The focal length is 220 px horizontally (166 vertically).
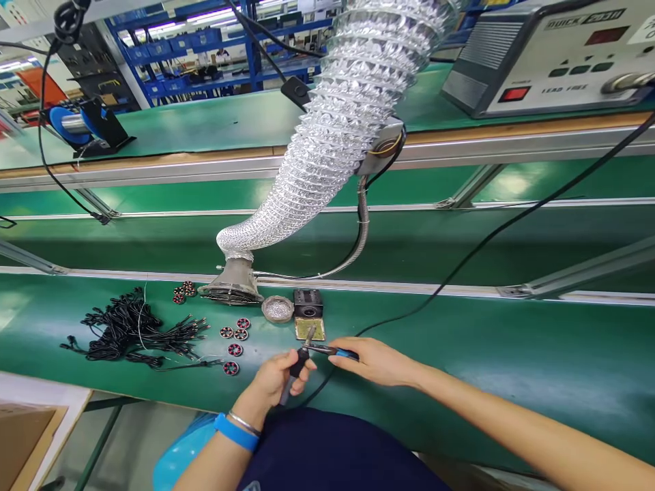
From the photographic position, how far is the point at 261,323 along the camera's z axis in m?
0.580

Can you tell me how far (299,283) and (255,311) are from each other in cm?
16.8

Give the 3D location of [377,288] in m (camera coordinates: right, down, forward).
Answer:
(0.130, 0.160, 0.704)

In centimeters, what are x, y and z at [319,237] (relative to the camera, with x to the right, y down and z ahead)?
(-3.2, -4.3, 89.3)

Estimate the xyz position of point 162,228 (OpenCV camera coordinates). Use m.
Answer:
(-0.866, -0.131, 0.974)

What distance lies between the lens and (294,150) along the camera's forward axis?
241 mm

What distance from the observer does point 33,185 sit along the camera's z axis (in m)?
0.302

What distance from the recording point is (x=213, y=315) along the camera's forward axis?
565 mm

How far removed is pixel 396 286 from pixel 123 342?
2.617 feet

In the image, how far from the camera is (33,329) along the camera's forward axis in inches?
15.93

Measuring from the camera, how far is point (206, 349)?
497mm

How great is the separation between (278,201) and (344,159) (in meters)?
0.101

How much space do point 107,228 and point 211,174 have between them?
3.104 feet

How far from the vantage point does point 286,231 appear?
36.0 centimetres

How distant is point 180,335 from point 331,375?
397 mm

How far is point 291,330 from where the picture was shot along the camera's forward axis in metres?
0.589

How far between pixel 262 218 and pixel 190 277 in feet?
1.736

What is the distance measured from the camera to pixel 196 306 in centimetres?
57.5
